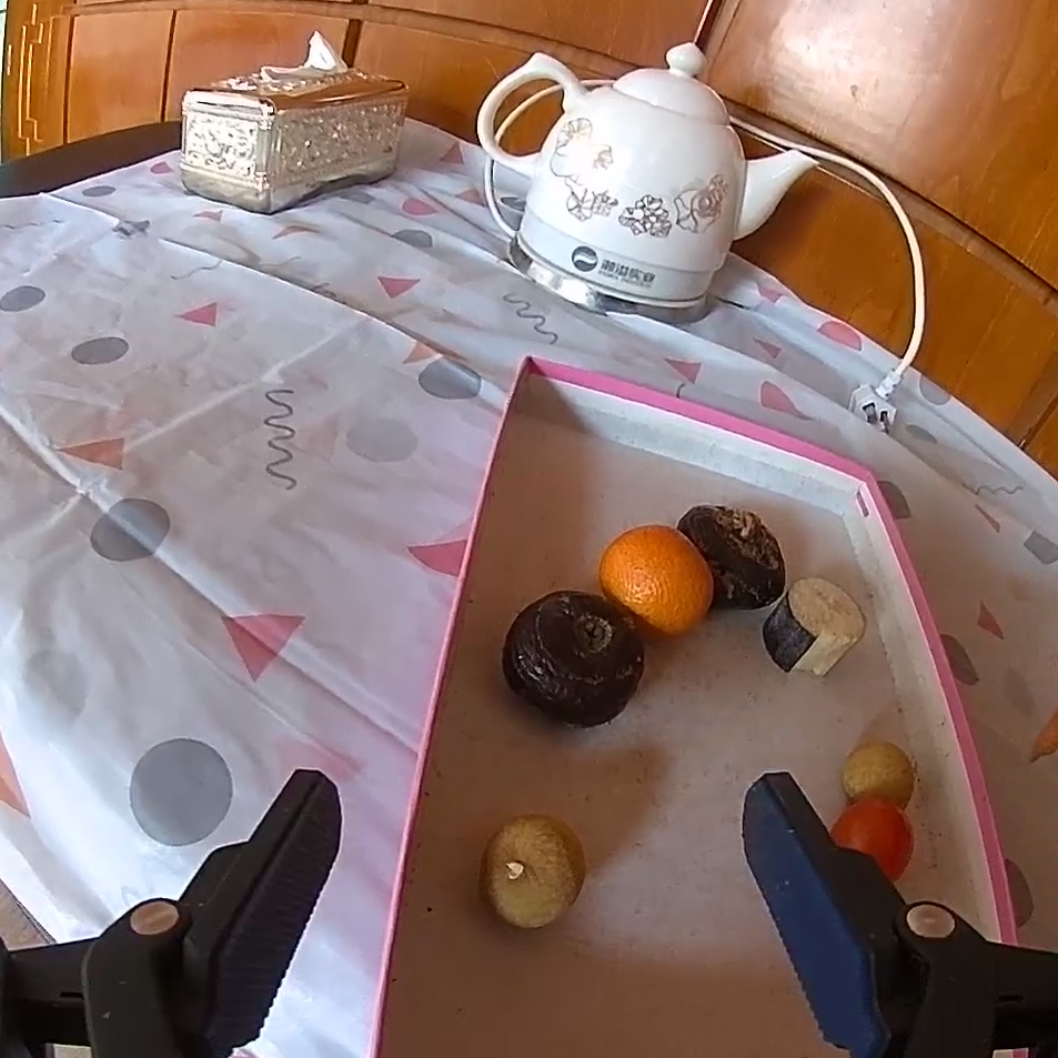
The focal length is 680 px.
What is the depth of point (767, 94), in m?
0.411
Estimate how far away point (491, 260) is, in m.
0.434
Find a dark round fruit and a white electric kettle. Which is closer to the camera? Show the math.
Dark round fruit: pixel (573, 653), depth ≈ 19.4 cm
White electric kettle: pixel (641, 197), depth ≈ 36.7 cm
Compare the depths: 19.4 < 36.7
Closer: dark round fruit
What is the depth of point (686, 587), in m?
0.215
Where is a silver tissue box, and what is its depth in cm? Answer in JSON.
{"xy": [276, 137], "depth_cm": 38.7}
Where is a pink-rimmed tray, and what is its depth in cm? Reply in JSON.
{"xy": [646, 1034], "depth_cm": 14.7}
